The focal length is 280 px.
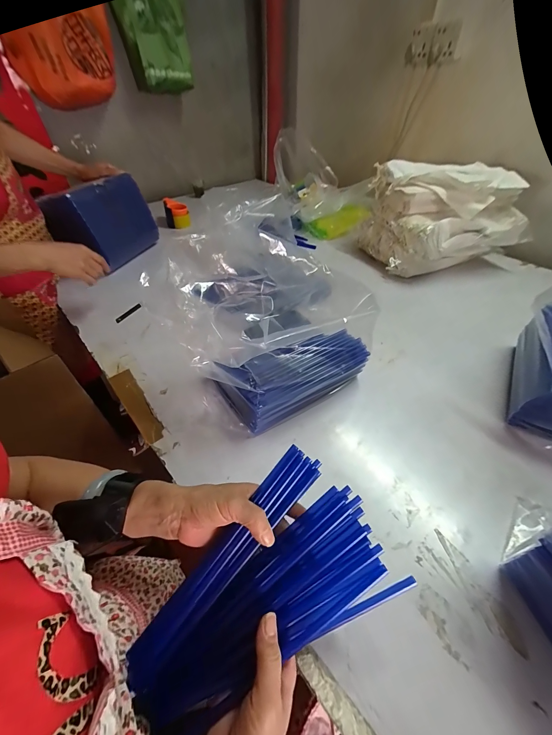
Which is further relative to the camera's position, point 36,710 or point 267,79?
point 267,79

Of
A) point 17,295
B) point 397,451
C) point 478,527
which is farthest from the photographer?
point 17,295

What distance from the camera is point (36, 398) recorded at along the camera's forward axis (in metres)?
0.498

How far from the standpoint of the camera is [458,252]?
0.843m

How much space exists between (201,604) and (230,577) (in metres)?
0.035

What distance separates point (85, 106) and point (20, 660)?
1596 millimetres

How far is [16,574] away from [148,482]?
13.4 cm

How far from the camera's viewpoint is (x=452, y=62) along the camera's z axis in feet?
2.957

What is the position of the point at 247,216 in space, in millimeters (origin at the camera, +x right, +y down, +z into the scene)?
(-84, -444, 829)

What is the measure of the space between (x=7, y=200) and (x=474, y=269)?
1232mm

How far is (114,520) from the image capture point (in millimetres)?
258

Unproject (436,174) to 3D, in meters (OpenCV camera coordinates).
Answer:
(0.441, -0.530, 0.775)

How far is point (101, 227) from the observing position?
91.1 centimetres

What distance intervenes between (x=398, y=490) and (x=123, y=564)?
0.390m

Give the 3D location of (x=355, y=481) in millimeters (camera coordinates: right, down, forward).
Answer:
(122, 174, 431)

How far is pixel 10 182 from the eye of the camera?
60.2 cm

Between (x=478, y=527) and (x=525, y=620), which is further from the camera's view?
(x=478, y=527)

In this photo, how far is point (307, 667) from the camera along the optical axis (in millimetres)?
292

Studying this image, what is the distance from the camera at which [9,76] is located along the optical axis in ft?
3.034

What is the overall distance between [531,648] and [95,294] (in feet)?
3.546

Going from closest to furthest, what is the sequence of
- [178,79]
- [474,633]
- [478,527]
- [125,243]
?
[474,633] → [478,527] → [125,243] → [178,79]

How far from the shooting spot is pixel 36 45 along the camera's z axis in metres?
0.818
